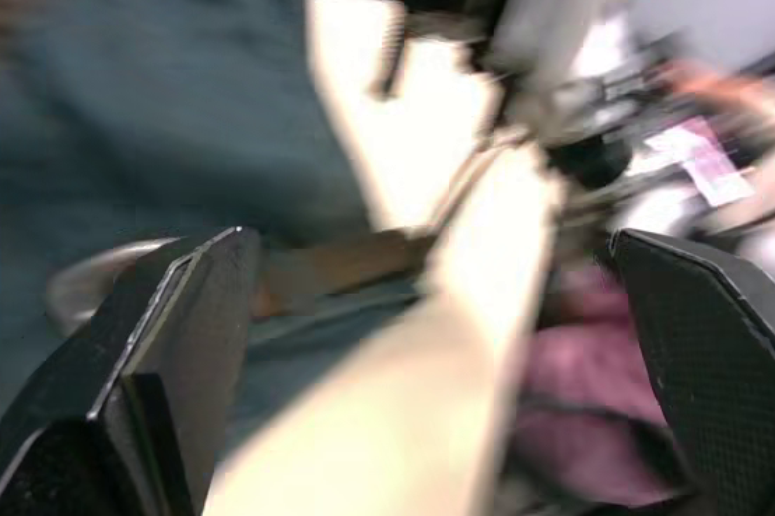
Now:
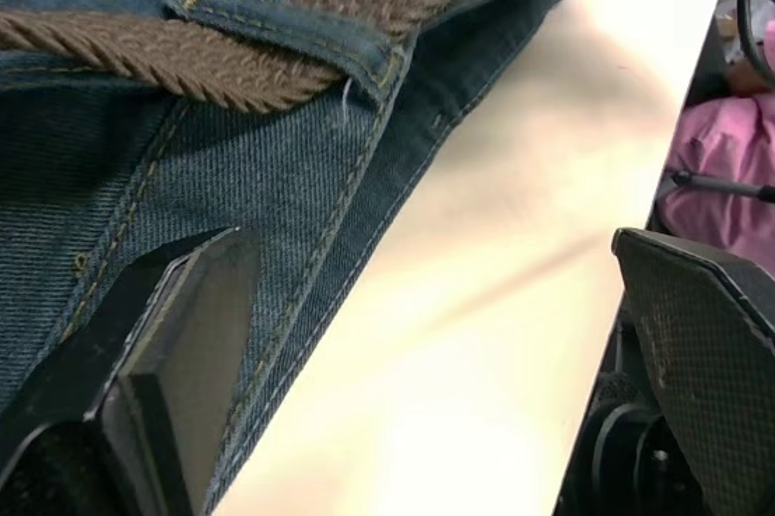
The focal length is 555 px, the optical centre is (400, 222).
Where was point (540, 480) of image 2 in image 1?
out of view
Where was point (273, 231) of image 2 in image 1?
hidden
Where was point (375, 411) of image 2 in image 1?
out of view
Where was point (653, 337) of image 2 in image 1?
on the gripper
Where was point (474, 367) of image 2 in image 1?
out of view
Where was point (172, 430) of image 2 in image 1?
on the gripper
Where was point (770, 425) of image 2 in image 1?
on the gripper
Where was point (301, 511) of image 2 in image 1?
out of view
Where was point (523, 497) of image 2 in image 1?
out of view
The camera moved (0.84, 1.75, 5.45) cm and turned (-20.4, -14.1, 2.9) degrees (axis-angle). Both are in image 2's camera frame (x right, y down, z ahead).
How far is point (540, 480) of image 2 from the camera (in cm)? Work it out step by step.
Same point in image 1: out of view, so can't triangulate
Depth by eye ~ 20.1 cm
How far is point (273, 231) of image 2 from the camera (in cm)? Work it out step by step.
Same point in image 1: hidden, so can't triangulate
Depth by eye ~ 10.8 cm
